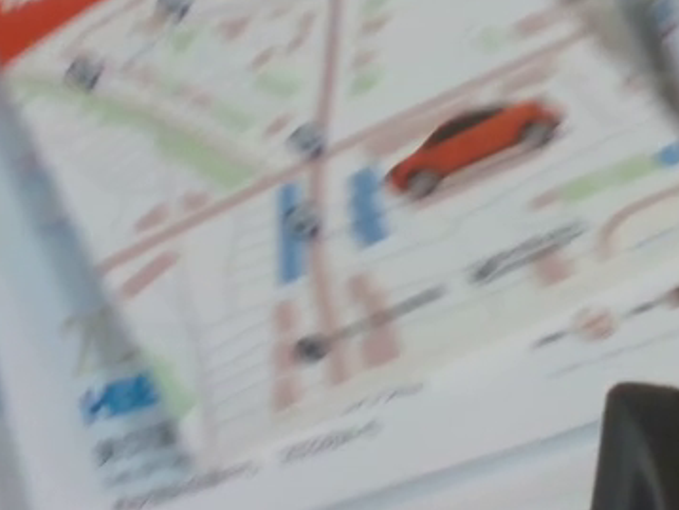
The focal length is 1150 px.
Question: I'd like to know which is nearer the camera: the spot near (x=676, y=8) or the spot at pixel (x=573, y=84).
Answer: The spot at pixel (x=573, y=84).

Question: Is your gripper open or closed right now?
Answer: Can't tell from this view

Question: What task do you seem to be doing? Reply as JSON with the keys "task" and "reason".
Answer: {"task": "unclear", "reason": "The view is blurry and nothing is clearly being grasped or moved."}

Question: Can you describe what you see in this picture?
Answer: It is a blurry close-up of a pale, map-like printed surface with colored blocks, lines and an orange-red car, with a dark object at the lower right edge.

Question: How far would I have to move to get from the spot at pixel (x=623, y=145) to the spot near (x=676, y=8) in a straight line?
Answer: 3.5 inches.

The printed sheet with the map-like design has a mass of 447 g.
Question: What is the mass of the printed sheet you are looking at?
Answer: 447 g

